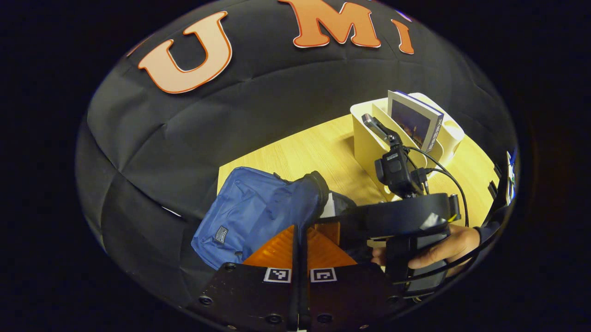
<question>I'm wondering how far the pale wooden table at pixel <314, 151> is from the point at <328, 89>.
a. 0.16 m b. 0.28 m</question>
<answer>b.</answer>
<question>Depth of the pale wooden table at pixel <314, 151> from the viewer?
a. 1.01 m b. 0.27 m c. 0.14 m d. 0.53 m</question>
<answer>d.</answer>
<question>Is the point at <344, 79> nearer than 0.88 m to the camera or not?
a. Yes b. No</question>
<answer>a.</answer>
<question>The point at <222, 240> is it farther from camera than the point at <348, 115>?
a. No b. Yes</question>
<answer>a.</answer>
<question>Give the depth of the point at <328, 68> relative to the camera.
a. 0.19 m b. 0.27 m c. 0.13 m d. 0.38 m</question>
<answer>d.</answer>
